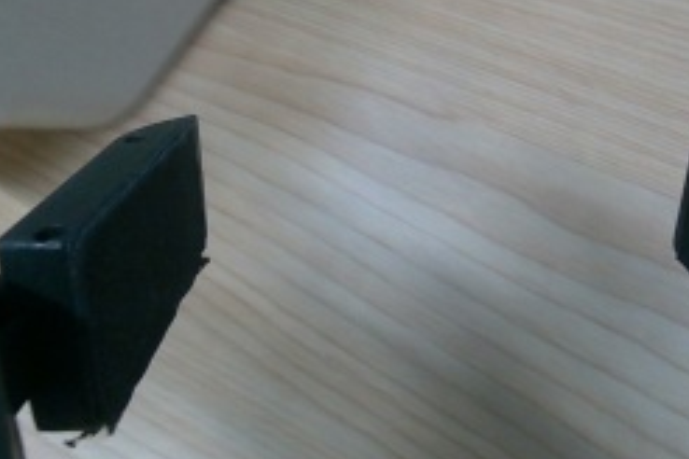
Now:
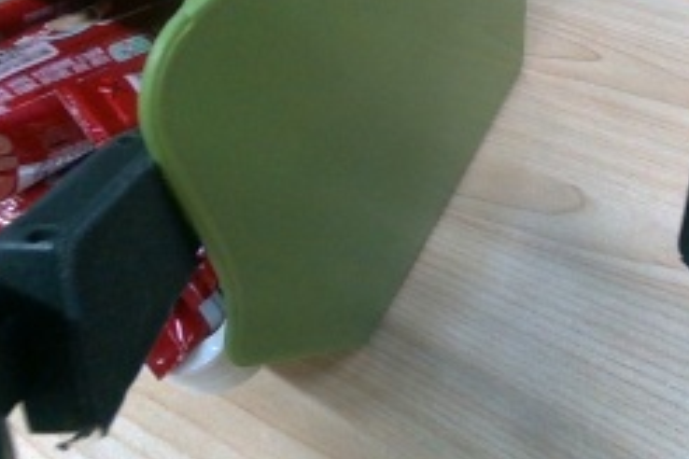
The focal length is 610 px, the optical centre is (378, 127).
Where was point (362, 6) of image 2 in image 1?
out of view
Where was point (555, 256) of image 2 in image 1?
out of view
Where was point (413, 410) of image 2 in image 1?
[290, 20]
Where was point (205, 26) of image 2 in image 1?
moved
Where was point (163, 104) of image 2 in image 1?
moved
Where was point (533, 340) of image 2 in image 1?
out of view
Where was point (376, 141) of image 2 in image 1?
out of view
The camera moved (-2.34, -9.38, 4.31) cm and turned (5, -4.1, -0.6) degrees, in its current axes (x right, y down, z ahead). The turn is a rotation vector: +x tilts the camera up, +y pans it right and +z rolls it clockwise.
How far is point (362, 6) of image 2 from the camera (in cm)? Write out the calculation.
In image 1: out of view, so can't triangulate
Estimated depth ≈ 10.9 cm
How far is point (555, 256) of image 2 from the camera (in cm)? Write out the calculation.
In image 1: out of view, so can't triangulate
Estimated depth ≈ 18.4 cm
